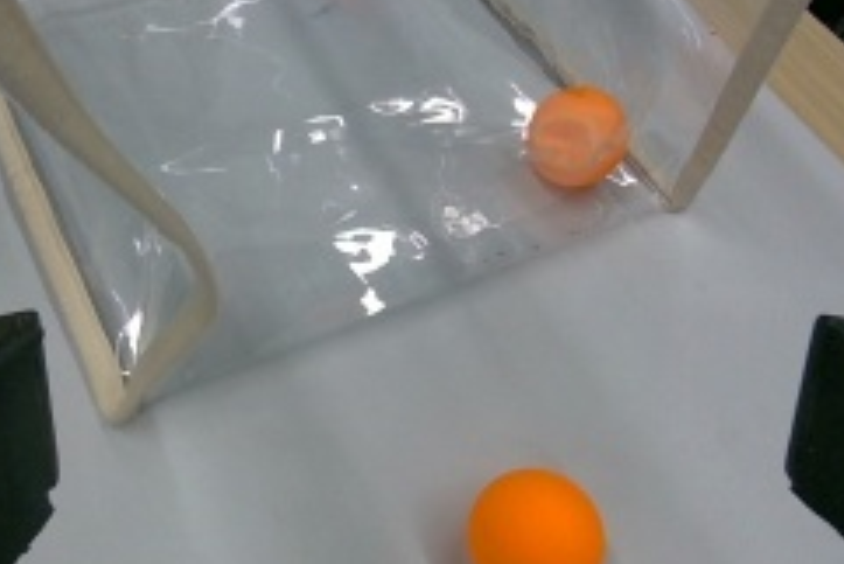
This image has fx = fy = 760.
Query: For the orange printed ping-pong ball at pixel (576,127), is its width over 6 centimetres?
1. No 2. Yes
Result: 1
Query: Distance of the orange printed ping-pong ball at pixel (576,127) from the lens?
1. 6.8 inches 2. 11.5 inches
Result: 2
